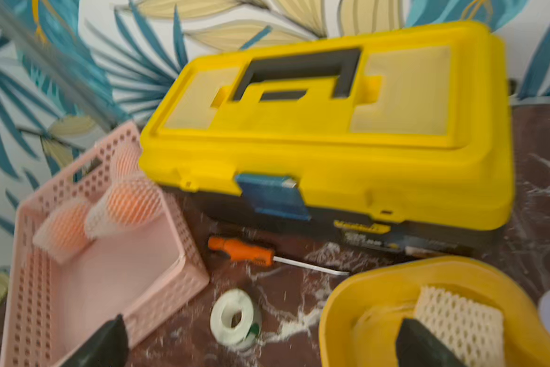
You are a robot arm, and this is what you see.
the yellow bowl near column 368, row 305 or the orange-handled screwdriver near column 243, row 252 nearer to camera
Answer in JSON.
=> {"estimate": "yellow bowl"}
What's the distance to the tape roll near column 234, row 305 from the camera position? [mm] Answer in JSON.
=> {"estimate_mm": 367}
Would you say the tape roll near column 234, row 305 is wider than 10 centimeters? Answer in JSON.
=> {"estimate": false}
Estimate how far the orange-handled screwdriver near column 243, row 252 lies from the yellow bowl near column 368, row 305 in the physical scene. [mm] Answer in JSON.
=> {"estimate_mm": 159}
